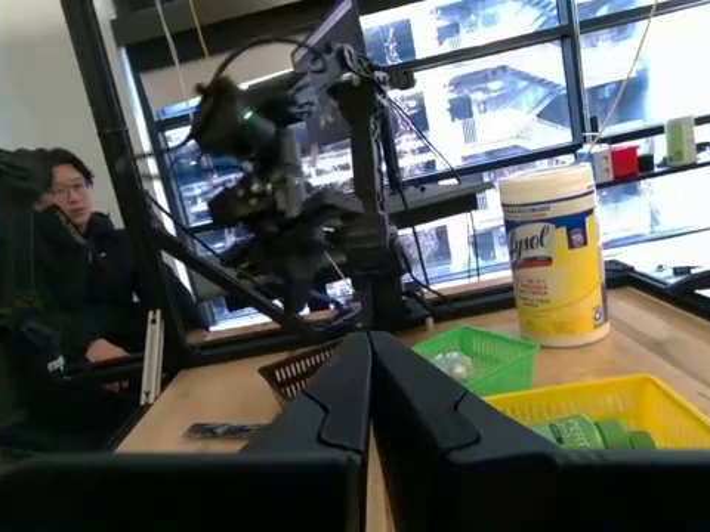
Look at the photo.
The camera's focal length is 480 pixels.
Prompt: How far back from the spot at 6,427 is the spot at 688,96 along the optical axis?
Response: about 2.12 metres

Prompt: What's the distance to the spot at 379,272 from the camera position?
Response: about 0.74 metres

Prompt: At what distance from the camera does the spot at 604,110 appear?
Response: about 3.48 metres

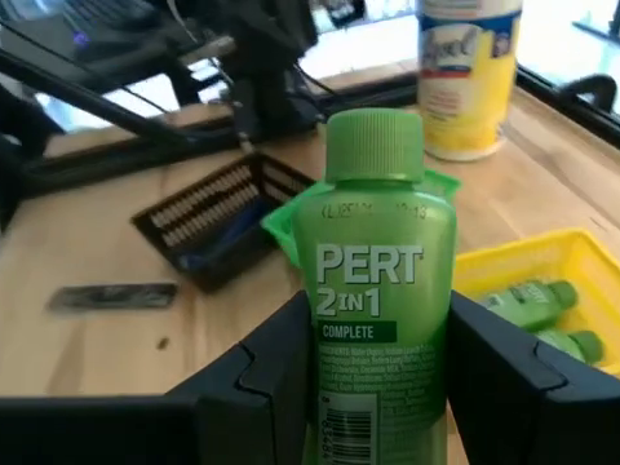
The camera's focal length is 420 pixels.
Prompt: What's the distance to the bright green mini bottle at 373,258 from the camera position?
Response: about 0.08 metres

Prompt: At what distance from the camera does the spot at 279,200 appear?
Response: about 0.47 metres

